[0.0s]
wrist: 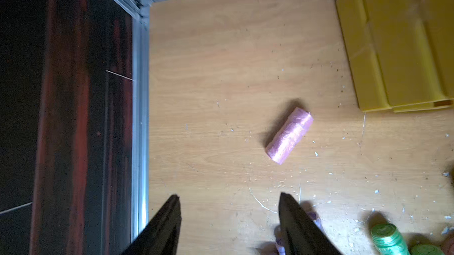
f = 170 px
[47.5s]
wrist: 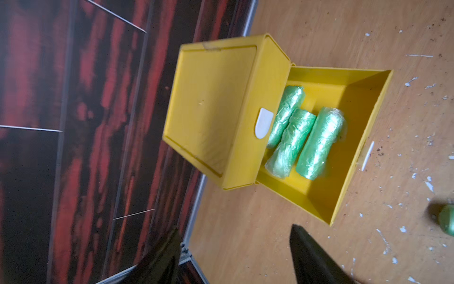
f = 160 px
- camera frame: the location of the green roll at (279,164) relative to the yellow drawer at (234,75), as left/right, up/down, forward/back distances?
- 7.5 centimeters to the right / 11.3 centimeters down / 5.8 centimeters forward
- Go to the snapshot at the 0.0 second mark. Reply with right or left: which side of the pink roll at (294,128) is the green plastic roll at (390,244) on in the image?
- right
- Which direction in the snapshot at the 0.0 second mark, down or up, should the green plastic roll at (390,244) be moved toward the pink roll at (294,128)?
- up
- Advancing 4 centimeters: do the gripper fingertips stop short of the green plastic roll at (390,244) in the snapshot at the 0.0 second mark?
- yes
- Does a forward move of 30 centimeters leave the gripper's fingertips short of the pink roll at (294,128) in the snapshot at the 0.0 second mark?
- no
